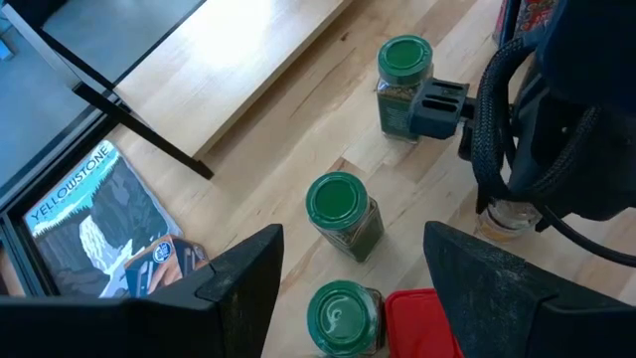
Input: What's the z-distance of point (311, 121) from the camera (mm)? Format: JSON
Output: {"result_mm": 393}
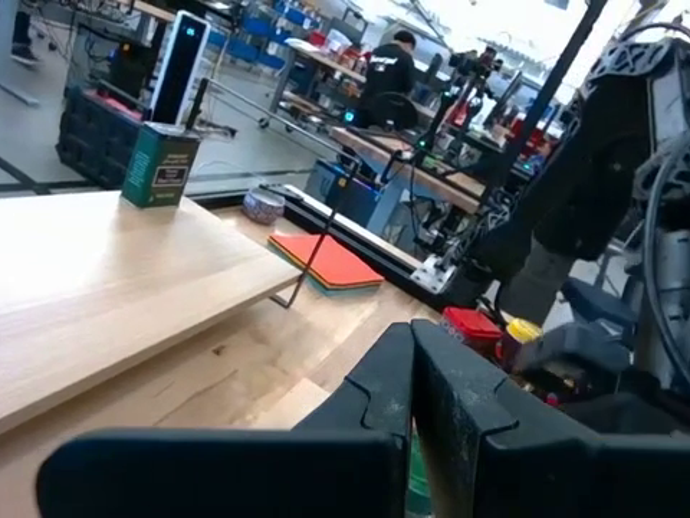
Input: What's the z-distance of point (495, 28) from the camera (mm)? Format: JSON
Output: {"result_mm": 3917}
